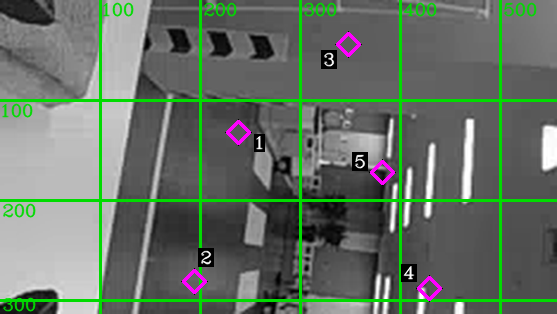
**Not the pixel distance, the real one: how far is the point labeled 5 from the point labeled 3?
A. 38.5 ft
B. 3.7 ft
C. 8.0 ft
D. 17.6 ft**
A

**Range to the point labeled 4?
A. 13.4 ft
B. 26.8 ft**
B

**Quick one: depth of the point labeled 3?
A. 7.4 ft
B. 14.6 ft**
A

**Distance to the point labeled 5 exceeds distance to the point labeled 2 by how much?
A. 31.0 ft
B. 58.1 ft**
A

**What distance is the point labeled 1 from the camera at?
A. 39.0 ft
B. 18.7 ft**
B

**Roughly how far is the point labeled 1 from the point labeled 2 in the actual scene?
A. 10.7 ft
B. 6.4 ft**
B

